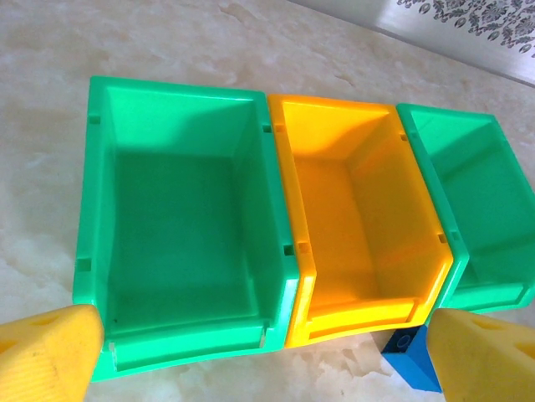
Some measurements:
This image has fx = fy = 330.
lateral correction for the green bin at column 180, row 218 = left
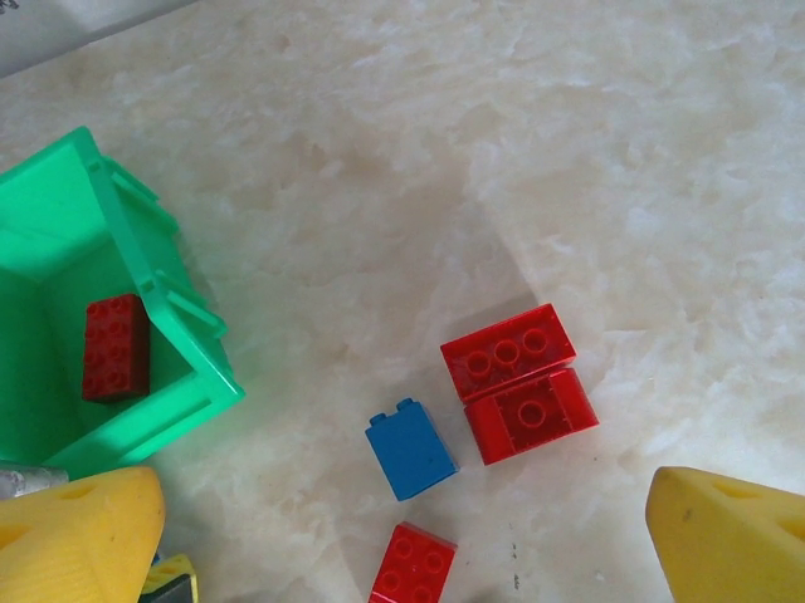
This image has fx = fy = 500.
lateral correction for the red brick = left
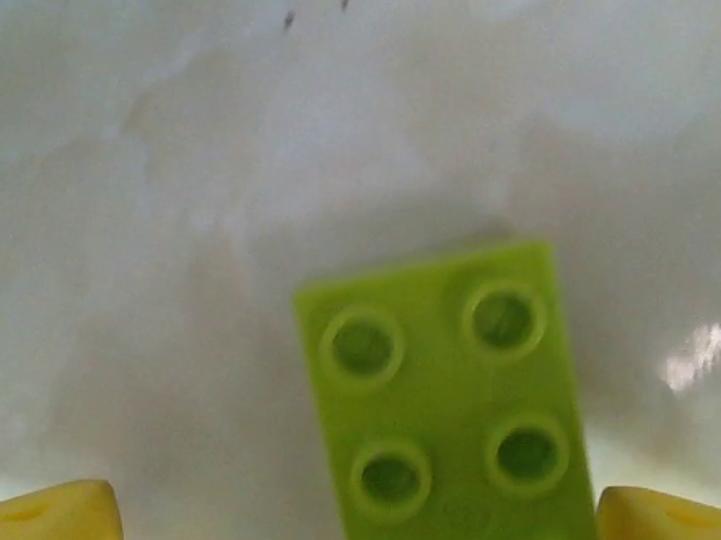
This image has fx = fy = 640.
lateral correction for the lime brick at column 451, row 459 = right
